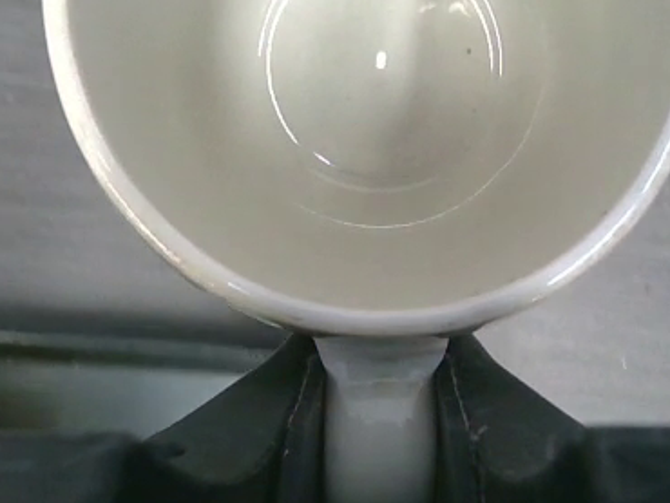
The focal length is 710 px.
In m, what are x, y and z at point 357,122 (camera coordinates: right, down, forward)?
(0.005, -0.028, 0.153)

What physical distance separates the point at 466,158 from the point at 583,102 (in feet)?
0.120

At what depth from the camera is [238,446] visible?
0.077 m

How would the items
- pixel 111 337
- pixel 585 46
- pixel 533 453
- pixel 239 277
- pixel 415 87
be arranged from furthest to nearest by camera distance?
pixel 111 337 → pixel 415 87 → pixel 585 46 → pixel 239 277 → pixel 533 453

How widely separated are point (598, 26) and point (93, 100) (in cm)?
7.7

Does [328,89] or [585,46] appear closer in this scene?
[585,46]

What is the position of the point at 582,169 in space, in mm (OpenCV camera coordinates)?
(38, -13, 106)

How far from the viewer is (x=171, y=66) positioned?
4.73 inches

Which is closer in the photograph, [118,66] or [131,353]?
[118,66]

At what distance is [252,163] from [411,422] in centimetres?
6.1

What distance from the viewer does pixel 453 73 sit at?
0.149 meters

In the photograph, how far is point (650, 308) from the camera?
25.6 centimetres

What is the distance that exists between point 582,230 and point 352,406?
41mm

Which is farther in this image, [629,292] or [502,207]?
[629,292]

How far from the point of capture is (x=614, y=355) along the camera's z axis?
0.841 feet

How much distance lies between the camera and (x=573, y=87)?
0.118 meters

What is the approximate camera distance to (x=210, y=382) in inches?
10.05

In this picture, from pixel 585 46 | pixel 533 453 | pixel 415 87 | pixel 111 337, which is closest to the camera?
pixel 533 453

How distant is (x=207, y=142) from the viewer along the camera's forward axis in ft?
0.416

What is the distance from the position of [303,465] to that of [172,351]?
150 millimetres

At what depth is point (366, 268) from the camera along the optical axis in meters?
0.115

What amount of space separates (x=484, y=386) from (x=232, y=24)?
0.086 meters

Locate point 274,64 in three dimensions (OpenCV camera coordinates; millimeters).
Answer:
(-13, -40, 150)
